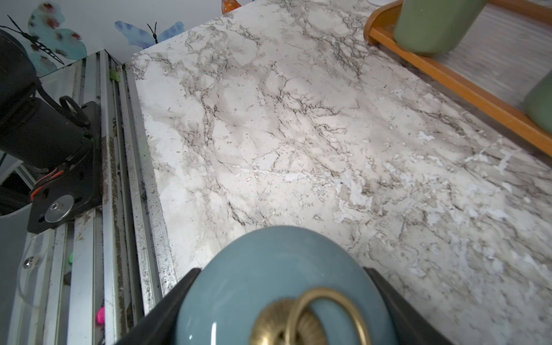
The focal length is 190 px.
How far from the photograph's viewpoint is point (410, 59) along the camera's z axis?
9.17 inches

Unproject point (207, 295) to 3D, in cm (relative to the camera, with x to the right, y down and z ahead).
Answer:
(-2.3, 3.7, 6.2)

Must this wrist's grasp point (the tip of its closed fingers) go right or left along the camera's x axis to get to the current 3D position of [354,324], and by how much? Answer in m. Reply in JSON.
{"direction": "right", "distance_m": 0.018}

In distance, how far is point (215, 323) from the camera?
0.06 meters

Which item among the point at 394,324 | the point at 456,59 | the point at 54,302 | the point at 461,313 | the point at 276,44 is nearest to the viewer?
the point at 394,324

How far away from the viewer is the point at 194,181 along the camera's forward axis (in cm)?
21.7

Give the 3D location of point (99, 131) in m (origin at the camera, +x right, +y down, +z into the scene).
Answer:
(-0.256, -0.053, 0.277)

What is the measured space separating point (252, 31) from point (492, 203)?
0.42 meters

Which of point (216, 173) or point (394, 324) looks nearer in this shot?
point (394, 324)

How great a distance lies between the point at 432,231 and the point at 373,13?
0.888 feet

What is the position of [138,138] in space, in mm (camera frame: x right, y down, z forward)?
(-207, -46, 286)

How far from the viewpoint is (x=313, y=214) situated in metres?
0.18

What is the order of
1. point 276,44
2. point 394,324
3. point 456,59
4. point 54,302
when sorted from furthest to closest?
point 276,44, point 456,59, point 54,302, point 394,324

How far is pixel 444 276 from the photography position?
0.14 m

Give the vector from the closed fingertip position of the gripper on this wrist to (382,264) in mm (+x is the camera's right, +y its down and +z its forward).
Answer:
(77, 16, 55)

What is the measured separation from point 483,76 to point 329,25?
233 millimetres

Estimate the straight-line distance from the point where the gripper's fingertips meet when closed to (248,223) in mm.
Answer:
94

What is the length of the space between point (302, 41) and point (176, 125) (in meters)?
0.24

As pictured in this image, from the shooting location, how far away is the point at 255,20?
39.9cm

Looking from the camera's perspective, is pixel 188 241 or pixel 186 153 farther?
pixel 186 153

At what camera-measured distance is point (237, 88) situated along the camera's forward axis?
29.0 centimetres

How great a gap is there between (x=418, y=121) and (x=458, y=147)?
0.144ft

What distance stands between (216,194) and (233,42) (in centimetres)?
29.8

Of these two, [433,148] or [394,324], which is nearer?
[394,324]

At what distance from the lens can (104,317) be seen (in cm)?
16.1

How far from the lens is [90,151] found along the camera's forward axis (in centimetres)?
24.8

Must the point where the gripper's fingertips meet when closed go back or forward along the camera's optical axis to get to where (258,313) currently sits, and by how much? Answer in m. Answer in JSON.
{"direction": "back", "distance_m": 0.038}
